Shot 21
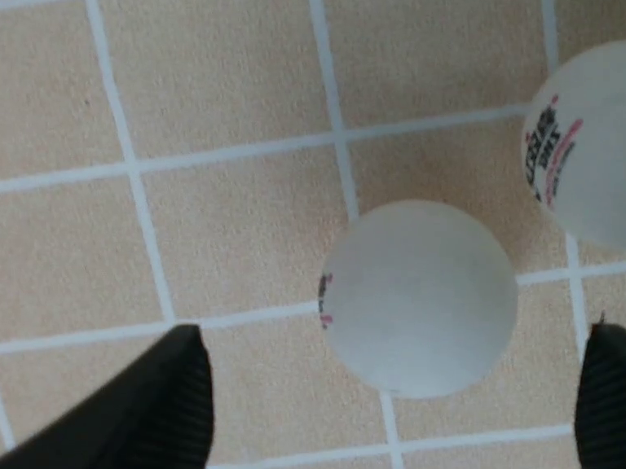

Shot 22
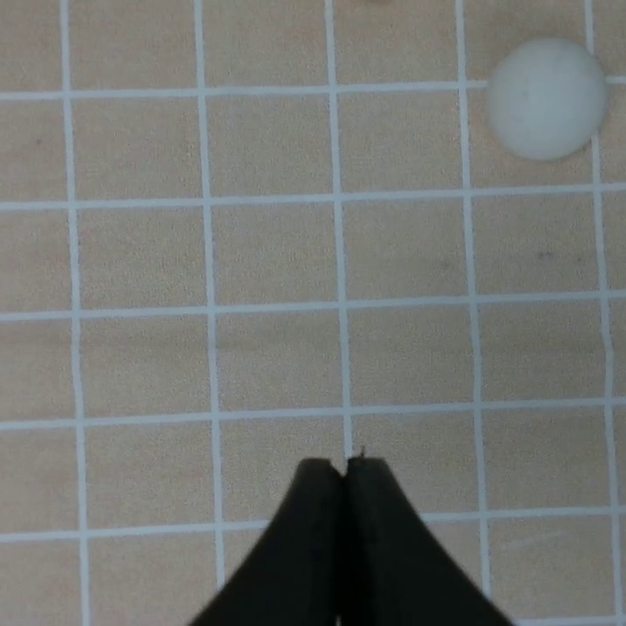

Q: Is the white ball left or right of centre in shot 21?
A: right
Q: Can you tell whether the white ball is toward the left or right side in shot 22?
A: right
